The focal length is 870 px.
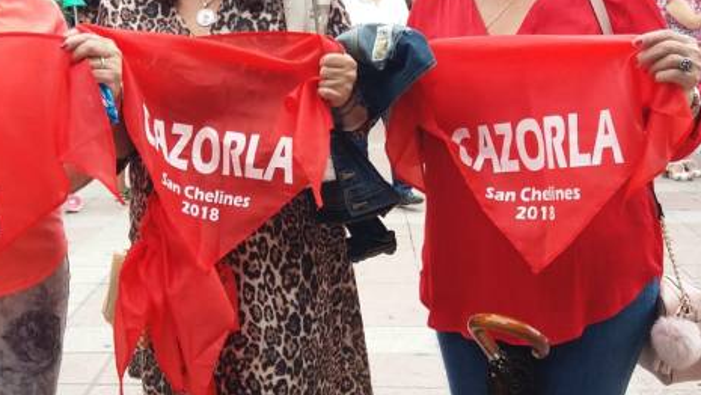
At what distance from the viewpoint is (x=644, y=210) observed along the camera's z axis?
2.02m

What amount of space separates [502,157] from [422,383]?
2051 millimetres

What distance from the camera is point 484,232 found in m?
2.01

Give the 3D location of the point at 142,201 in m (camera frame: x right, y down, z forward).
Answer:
(-0.50, 0.01, 2.06)

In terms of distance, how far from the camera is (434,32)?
210cm

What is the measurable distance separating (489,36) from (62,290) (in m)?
1.20

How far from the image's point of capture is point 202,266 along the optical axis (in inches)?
74.5

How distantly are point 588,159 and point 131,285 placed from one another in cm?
106

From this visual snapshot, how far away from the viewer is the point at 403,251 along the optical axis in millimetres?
5820

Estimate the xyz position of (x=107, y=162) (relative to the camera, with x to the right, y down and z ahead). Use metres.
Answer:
(-0.54, -0.08, 1.90)

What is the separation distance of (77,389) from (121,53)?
2270 mm

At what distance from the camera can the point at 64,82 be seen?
6.27ft

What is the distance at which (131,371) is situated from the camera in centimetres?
224

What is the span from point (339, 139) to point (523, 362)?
2.14 feet

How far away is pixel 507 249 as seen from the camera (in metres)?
2.00

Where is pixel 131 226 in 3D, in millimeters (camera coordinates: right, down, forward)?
(-548, 74, 2145)

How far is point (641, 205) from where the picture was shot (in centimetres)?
202

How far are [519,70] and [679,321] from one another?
66 cm
